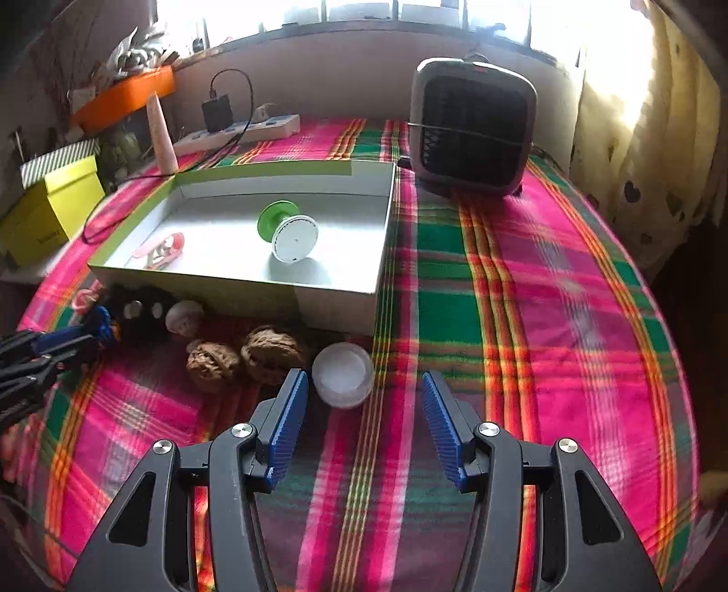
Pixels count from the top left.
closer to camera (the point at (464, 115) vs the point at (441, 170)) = point at (464, 115)
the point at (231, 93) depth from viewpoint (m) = 0.437
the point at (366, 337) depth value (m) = 0.149
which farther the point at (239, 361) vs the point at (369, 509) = point at (239, 361)
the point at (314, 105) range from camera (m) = 0.465
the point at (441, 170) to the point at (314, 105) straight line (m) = 0.404
